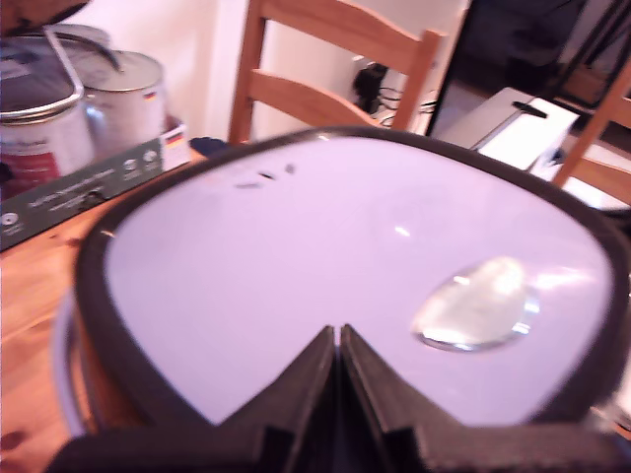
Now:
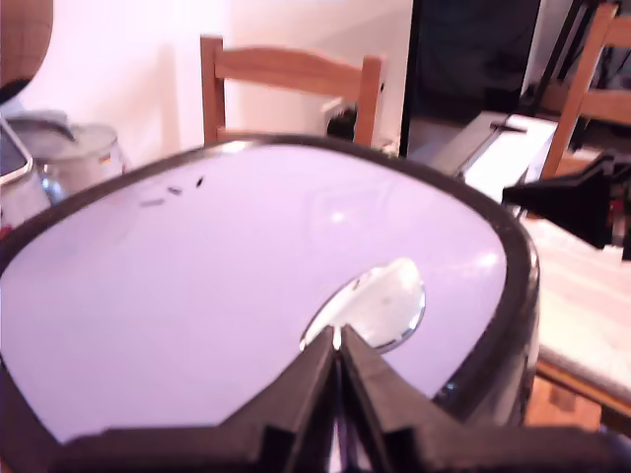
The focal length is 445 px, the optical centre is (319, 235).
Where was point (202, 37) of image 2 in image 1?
out of view
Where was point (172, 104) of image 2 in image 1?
[209, 36]
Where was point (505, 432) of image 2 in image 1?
on the gripper
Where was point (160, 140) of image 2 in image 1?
[191, 71]
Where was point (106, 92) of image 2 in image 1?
[147, 13]
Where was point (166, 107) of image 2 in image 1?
[203, 38]
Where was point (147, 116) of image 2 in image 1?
[183, 45]
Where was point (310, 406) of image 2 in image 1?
on the gripper
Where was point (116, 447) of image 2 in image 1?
on the gripper
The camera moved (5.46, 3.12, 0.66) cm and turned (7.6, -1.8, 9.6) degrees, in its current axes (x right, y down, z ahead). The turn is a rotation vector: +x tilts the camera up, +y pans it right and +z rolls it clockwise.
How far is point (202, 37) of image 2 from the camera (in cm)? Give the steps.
Same point in image 1: out of view, so can't triangulate
Depth ≈ 72.5 cm
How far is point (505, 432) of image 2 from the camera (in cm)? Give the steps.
Same point in image 1: it moves with the camera, so can't triangulate
Depth ≈ 5.6 cm
